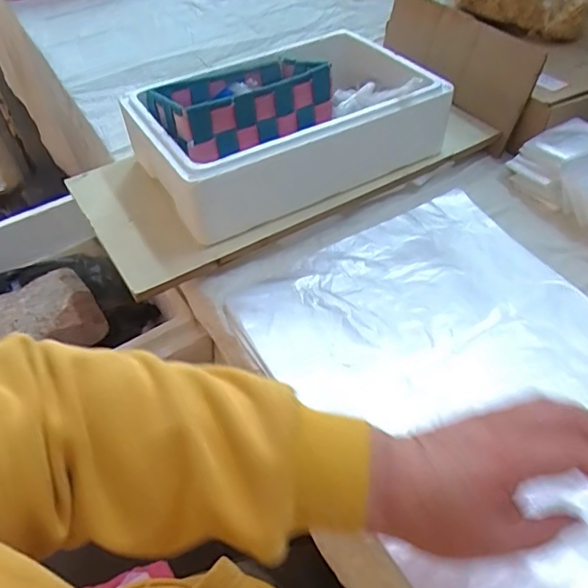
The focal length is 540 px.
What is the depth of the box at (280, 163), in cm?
62.1
